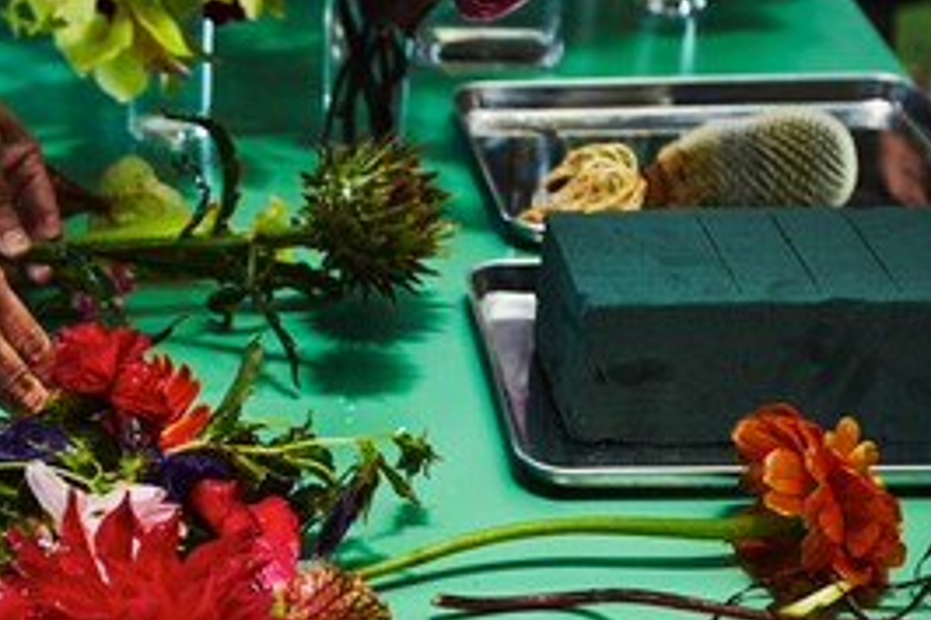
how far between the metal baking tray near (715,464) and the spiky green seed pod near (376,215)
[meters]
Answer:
0.20m
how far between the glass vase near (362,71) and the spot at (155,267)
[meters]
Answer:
0.20m
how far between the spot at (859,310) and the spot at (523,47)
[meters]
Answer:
0.48m
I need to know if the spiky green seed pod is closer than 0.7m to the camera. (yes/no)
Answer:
no
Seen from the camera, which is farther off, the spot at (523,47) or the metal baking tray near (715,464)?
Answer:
the spot at (523,47)
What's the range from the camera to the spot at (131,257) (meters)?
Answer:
1.34m
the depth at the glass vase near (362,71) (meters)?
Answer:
1.47m
